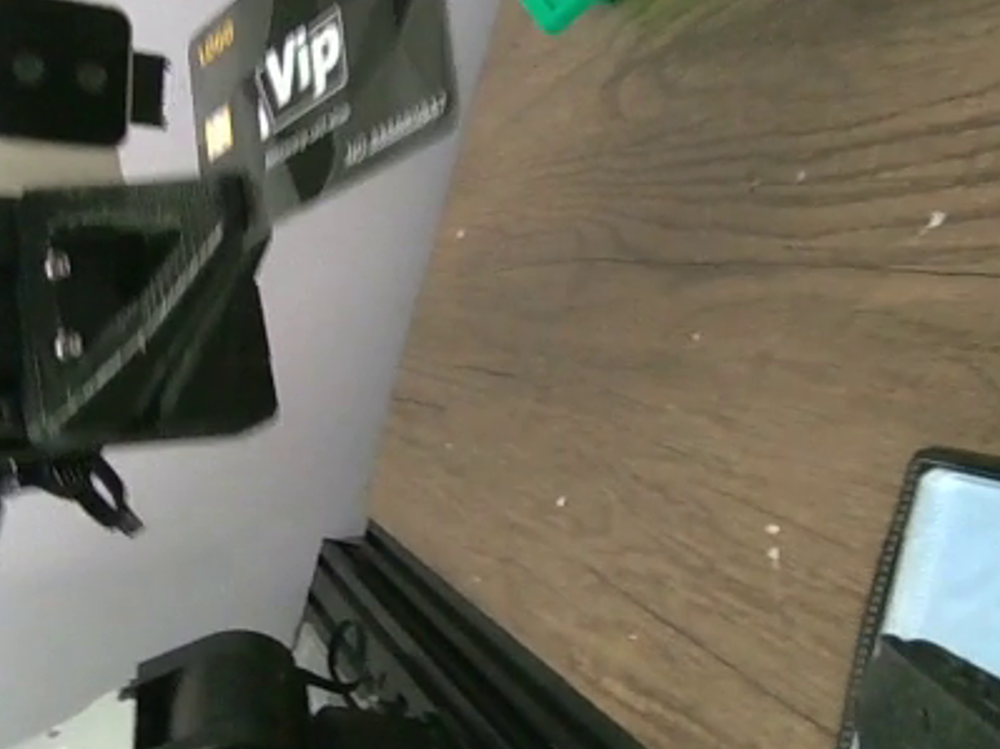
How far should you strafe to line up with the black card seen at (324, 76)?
1.5 centimeters left
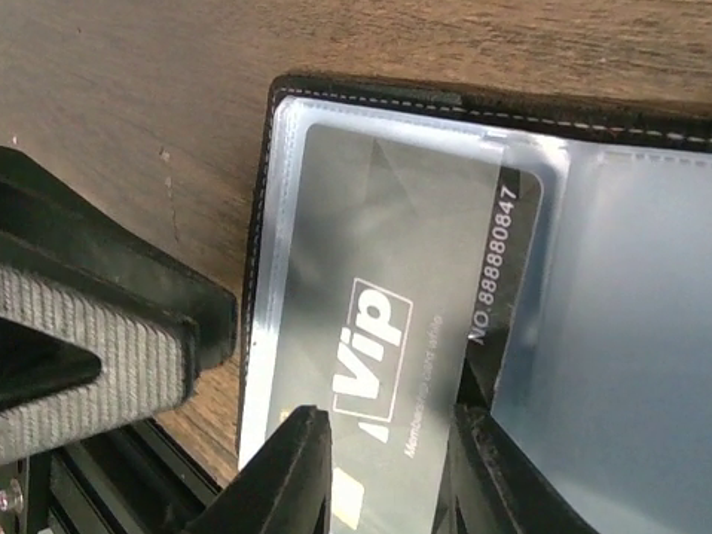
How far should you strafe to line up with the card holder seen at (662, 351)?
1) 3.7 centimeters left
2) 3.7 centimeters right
2
